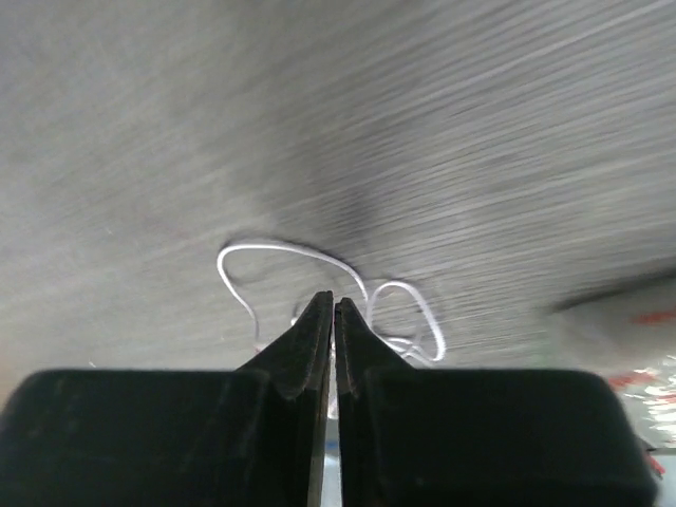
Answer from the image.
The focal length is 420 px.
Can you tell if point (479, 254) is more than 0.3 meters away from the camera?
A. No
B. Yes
A.
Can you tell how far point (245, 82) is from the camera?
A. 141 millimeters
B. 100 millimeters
B.
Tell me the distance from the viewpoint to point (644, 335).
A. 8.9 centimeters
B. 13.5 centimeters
B.
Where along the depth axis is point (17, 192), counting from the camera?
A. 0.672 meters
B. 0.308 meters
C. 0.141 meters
C.
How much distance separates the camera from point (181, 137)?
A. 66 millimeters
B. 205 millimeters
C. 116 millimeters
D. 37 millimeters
C.
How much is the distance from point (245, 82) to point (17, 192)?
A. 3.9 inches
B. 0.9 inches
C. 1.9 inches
A.
